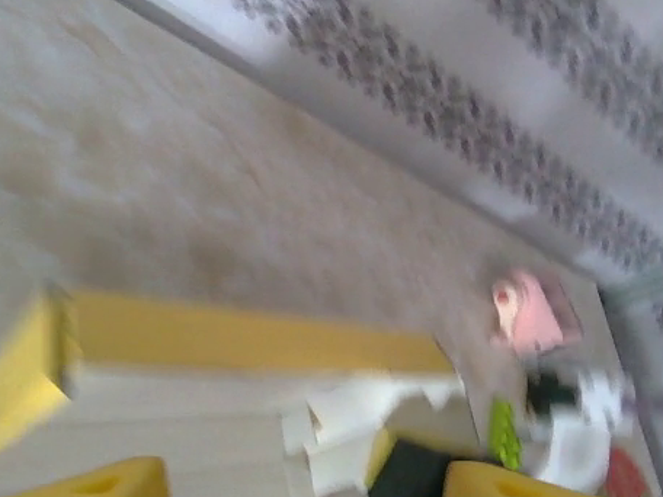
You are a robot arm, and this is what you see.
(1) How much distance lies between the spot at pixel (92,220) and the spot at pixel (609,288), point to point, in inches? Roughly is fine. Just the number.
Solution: 31
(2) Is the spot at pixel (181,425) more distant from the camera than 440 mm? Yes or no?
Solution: no
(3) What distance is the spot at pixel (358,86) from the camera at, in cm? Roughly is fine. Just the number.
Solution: 58
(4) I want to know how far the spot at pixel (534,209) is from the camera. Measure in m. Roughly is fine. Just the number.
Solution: 0.74
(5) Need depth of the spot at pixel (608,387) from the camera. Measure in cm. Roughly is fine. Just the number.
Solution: 25
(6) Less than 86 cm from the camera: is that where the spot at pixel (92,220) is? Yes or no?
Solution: yes
